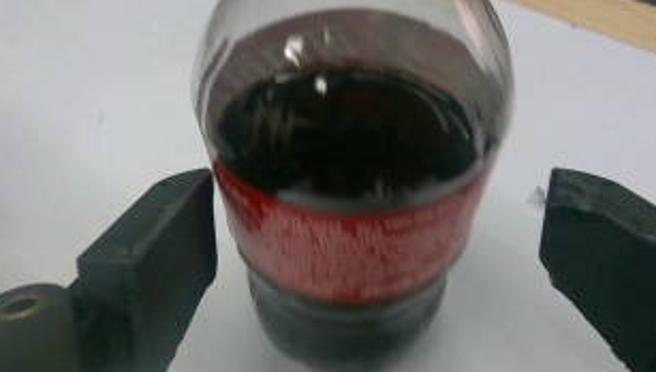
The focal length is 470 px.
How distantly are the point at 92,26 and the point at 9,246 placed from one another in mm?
162

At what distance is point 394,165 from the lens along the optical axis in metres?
0.077

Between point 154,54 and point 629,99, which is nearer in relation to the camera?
point 629,99

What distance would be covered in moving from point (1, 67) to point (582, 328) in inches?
12.45

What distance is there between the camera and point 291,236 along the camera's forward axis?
0.098 m

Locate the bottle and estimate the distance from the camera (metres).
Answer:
(349,178), 0.078 metres

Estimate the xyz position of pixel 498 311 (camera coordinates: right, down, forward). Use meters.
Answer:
(0.061, 0.044, 0.166)

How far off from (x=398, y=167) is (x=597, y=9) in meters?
0.299

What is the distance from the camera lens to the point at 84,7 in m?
0.305

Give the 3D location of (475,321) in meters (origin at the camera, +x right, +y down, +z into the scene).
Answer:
(0.052, 0.048, 0.164)

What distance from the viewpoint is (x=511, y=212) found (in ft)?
0.632

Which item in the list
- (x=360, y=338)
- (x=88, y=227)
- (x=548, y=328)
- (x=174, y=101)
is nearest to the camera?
(x=360, y=338)

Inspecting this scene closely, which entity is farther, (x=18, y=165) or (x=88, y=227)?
(x=18, y=165)

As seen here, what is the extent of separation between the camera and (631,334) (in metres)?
0.076

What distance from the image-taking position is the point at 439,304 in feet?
0.528

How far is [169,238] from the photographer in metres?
0.078

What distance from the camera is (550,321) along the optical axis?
0.535 ft

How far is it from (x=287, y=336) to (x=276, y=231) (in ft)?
0.219
